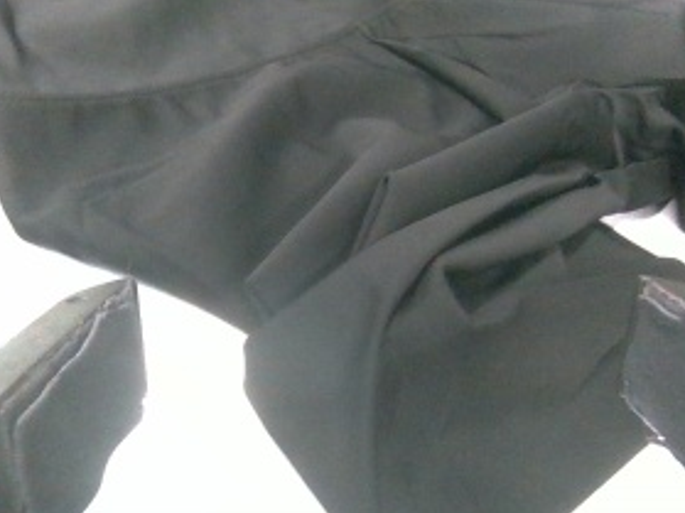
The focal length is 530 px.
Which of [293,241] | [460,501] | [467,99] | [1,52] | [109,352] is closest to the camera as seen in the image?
[109,352]

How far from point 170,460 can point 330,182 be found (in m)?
0.105

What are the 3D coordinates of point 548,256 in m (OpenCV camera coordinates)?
(0.066, 0.000, 0.172)

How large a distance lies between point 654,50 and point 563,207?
154 mm

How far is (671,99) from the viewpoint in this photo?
257 millimetres

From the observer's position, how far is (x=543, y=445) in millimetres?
128

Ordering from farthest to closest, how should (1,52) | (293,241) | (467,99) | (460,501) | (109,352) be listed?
(467,99), (1,52), (293,241), (460,501), (109,352)

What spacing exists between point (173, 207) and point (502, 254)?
0.104 m

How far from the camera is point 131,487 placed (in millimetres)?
131

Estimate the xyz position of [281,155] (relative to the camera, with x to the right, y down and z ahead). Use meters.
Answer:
(-0.022, -0.036, 0.193)

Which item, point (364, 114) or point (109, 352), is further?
point (364, 114)

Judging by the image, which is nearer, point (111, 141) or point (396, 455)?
point (396, 455)

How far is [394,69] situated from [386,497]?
0.178 metres

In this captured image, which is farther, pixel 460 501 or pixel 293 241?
pixel 293 241

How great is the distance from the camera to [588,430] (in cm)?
13.4

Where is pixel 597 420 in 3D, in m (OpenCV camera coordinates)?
(0.066, 0.042, 0.137)

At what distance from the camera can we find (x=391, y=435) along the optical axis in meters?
0.119

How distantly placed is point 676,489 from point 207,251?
0.153m

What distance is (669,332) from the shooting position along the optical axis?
7.6 cm

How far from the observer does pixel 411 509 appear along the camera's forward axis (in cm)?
11.2

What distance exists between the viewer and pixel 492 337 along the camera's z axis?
143 millimetres

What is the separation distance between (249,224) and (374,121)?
0.069 metres

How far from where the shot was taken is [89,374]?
0.075 metres
